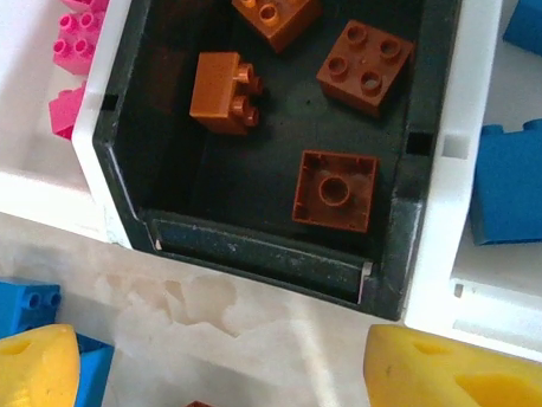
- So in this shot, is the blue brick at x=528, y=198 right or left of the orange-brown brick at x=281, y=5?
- right
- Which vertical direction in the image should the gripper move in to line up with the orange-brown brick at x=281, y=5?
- up
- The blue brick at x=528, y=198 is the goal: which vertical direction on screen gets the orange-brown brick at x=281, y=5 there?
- down
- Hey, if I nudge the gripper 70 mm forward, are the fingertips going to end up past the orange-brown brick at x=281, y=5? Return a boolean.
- false
